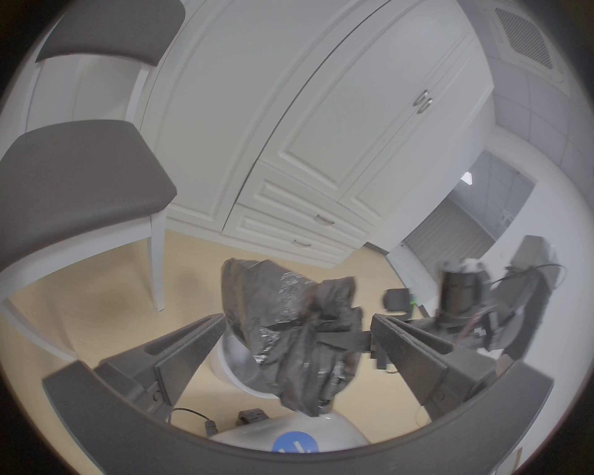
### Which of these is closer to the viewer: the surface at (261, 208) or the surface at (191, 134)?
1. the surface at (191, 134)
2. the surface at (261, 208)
1

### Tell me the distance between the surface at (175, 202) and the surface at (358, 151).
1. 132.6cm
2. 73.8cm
2

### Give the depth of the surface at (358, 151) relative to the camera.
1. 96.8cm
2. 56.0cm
2

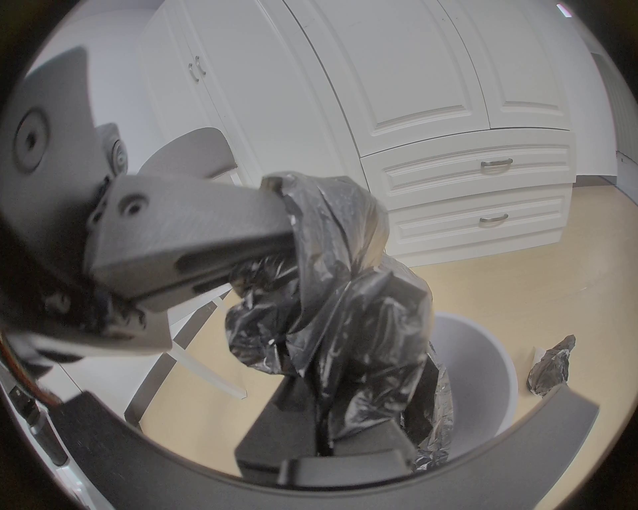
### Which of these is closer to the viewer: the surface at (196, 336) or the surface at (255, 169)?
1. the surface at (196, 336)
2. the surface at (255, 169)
2

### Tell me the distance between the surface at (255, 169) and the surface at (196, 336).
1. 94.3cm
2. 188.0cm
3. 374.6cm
1

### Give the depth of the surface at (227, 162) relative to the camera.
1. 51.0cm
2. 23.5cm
1

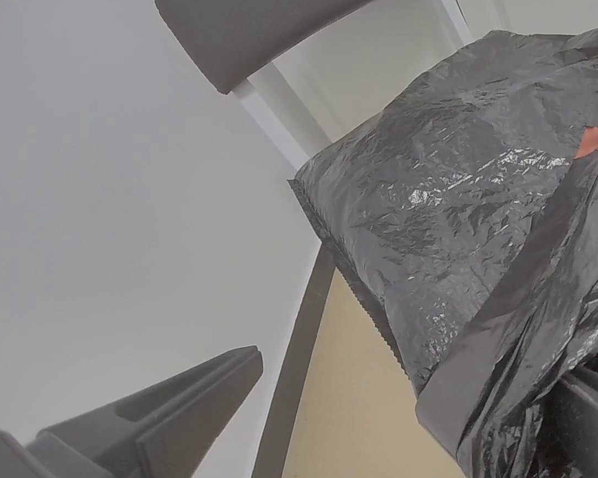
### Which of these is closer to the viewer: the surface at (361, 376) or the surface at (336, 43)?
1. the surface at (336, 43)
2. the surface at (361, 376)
1

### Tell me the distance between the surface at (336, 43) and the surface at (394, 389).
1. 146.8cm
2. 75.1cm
2

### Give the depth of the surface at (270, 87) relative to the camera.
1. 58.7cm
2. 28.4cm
1

